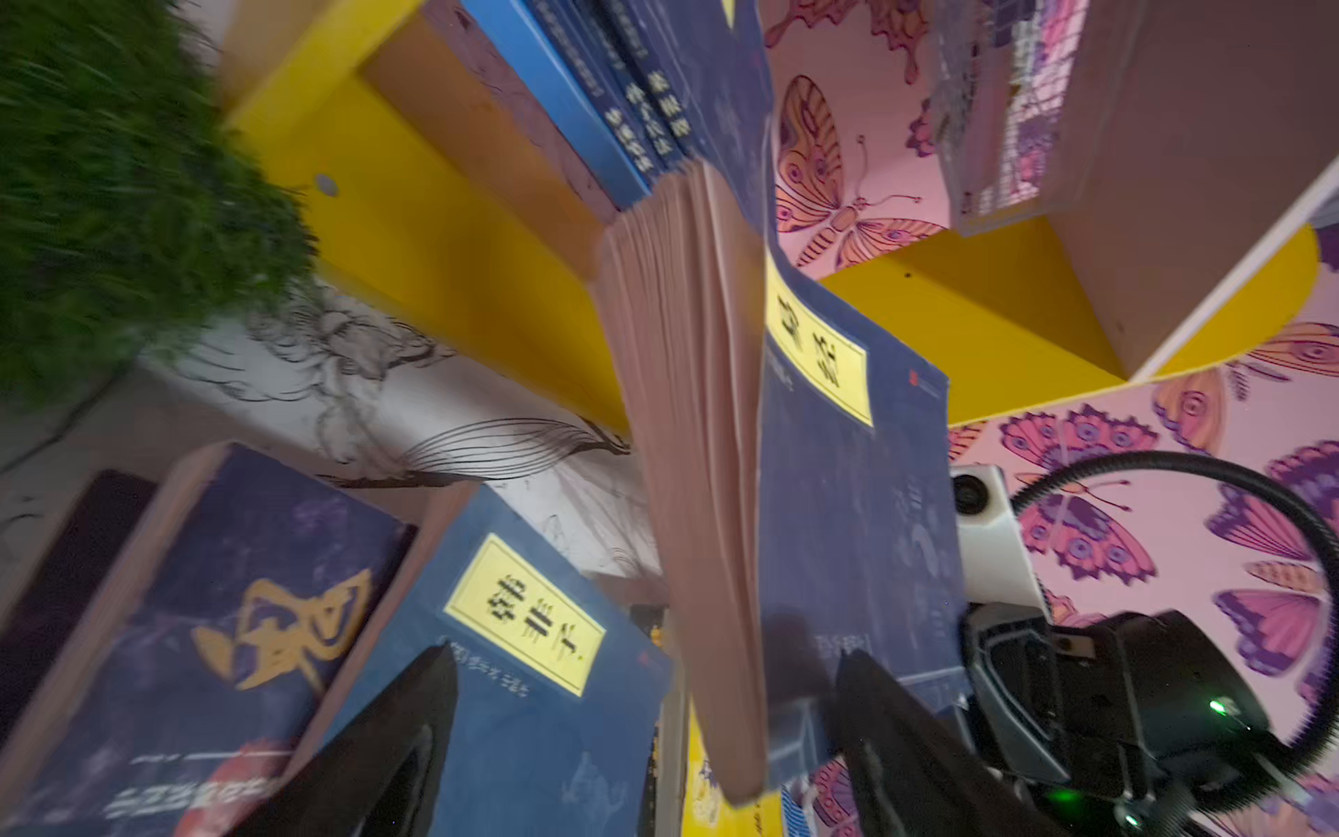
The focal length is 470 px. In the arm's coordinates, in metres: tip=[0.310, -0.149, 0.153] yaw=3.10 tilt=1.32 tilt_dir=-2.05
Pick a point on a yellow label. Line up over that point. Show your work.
Yellow label: pixel (509, 602)
Where the gripper would land: (316, 707)
Offset right in the picture ≈ 0.053 m
Offset up in the picture ≈ 0.037 m
Picture right, in the arm's axes = (cos(yaw), sin(yaw)) = (cos(3.10), sin(3.10)) = (-0.999, 0.042)
Picture up, in the arm's axes = (-sin(yaw), cos(yaw)) = (-0.042, -0.999)
Move = offset right * picture right + offset up * picture up = 0.053 * (-0.999, 0.042) + 0.037 * (-0.042, -0.999) = (-0.055, -0.035) m
Goal = tip + move = (0.310, -0.149) + (-0.055, -0.035) = (0.255, -0.184) m
Length of the move = sqrt((-0.055)^2 + (-0.035)^2) = 0.065 m
Lined up already (within 0.02 m)? 0.065 >= 0.02, so no
